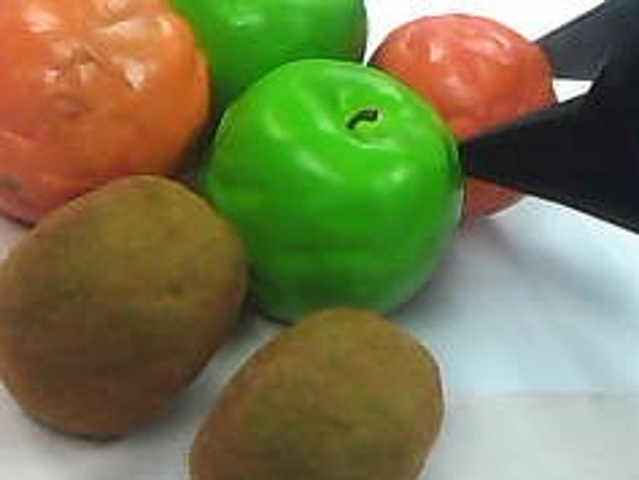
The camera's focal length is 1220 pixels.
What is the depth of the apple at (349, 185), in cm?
36.0
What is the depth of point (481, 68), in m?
0.419
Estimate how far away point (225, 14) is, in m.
0.401
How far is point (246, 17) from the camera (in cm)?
40.1
